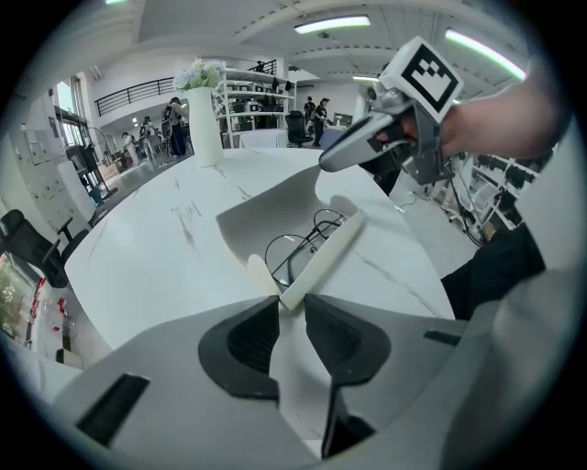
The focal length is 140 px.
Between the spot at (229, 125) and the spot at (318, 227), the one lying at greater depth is the spot at (229, 125).
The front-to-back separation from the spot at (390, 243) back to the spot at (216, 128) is 0.18m.
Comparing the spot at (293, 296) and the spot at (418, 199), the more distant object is the spot at (418, 199).
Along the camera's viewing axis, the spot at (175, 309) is 0.10m out.
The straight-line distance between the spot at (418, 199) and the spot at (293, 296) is 3.08m.
